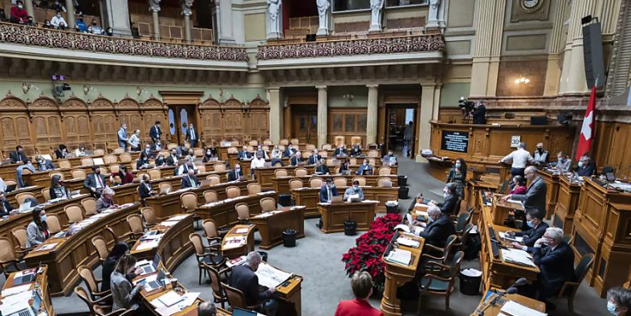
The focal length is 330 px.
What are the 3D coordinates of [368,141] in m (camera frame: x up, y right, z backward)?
(0.90, 2.86, -18.41)

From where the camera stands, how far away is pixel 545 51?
1544 centimetres

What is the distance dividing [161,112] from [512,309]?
18283 millimetres

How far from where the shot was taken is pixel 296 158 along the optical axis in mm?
13003

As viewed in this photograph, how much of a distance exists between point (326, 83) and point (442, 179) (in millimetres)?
8377

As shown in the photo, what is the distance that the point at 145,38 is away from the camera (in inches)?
668

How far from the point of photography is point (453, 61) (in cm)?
1691

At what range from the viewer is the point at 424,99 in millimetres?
17233

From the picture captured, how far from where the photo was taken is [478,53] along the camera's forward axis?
16.2 metres

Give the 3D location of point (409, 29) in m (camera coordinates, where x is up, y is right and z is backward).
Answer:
(6.93, 5.04, -17.98)

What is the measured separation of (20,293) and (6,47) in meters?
12.8

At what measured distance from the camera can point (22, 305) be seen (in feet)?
13.3

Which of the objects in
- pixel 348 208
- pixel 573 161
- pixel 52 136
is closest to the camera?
pixel 348 208

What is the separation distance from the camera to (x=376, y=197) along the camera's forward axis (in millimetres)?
10569

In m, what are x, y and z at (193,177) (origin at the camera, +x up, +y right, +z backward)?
(-0.59, -3.77, -9.97)

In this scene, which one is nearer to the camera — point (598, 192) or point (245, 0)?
point (598, 192)

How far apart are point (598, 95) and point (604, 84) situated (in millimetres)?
328

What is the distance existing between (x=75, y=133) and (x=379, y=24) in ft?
53.9

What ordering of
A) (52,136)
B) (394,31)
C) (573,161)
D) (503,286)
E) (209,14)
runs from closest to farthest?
(503,286), (573,161), (52,136), (394,31), (209,14)

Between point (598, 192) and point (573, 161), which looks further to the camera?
point (573, 161)

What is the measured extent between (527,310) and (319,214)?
6813 mm

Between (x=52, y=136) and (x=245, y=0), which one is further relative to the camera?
(x=245, y=0)

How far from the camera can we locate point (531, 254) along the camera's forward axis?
16.7ft
